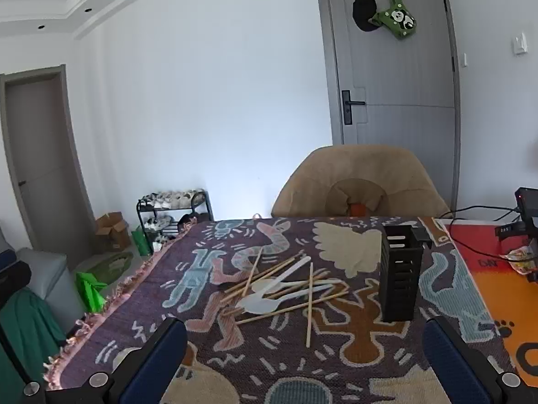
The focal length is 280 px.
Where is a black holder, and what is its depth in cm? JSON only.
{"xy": [395, 280], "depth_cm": 35.5}
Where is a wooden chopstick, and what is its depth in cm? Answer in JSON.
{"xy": [344, 292], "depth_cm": 45.6}
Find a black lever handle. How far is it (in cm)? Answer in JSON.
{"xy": [346, 100], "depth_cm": 164.5}
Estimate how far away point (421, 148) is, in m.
1.700
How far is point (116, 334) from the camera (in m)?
0.391
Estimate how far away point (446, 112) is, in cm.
155.3
